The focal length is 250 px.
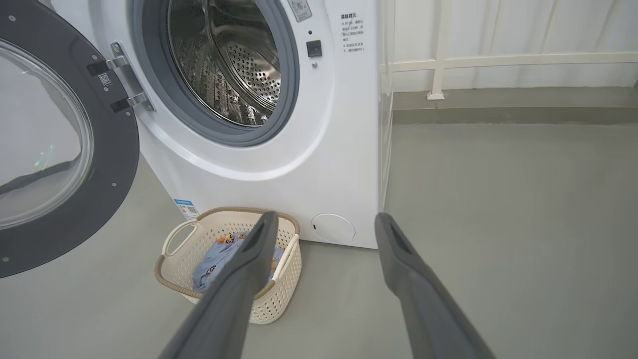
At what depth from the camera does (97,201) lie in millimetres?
460

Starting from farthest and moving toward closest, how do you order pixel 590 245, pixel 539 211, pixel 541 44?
pixel 541 44, pixel 539 211, pixel 590 245

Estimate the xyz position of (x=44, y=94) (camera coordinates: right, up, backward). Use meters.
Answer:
(-0.437, 0.134, -0.371)

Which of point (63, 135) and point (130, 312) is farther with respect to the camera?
point (130, 312)

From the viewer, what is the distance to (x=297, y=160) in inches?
19.12

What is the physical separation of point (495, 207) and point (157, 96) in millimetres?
852

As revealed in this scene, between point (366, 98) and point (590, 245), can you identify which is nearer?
point (366, 98)

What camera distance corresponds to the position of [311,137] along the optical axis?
1.475 ft

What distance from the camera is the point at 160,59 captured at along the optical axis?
472 mm

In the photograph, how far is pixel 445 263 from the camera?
0.54 metres

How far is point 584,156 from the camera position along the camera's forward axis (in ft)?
2.46

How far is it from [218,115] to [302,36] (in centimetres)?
29.6

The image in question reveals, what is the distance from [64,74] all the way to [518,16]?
4.354 feet

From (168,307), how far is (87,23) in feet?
1.96

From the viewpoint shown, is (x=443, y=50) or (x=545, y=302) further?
(x=443, y=50)

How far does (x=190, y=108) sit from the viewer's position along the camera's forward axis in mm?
530

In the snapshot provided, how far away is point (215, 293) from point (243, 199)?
0.56 meters

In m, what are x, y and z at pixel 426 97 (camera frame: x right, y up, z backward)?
(0.486, 0.357, -1.088)

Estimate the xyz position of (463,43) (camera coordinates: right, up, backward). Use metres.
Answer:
(0.594, 0.548, -0.977)

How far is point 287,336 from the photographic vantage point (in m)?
0.47

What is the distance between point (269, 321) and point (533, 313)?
483 millimetres

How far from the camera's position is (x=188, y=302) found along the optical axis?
1.853ft

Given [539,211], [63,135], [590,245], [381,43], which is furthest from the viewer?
[539,211]
